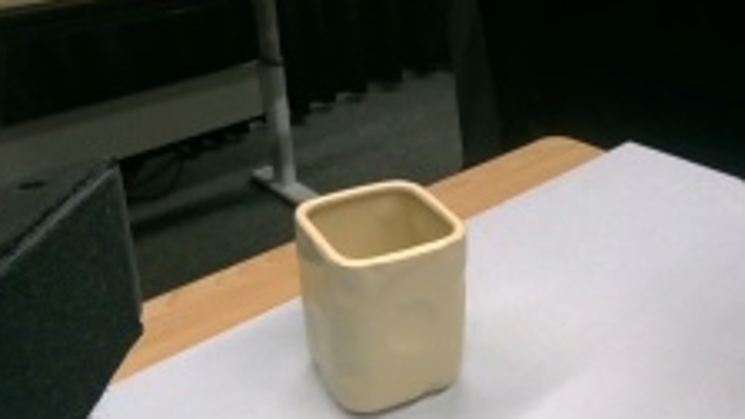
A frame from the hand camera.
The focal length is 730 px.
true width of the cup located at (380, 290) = 3 in
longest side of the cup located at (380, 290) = 5 in
